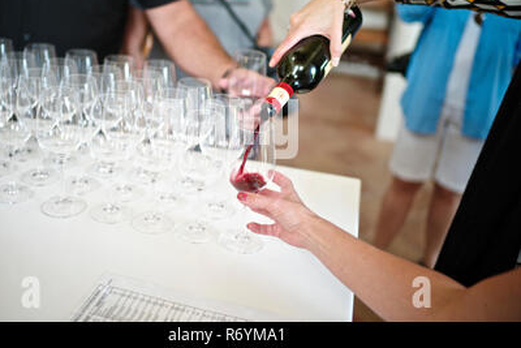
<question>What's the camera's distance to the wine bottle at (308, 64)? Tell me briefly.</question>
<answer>Maybe 1070 mm.</answer>
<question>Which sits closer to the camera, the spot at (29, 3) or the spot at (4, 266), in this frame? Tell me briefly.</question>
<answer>I'd say the spot at (4, 266).</answer>
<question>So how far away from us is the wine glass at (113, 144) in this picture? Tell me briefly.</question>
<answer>About 1101 mm.</answer>
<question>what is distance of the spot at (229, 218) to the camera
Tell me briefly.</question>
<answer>About 1108 mm.</answer>
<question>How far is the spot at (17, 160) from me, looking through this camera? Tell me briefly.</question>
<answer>About 1201 mm from the camera.</answer>
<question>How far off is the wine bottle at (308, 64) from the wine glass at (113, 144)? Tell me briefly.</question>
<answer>It comes to 323 mm.</answer>
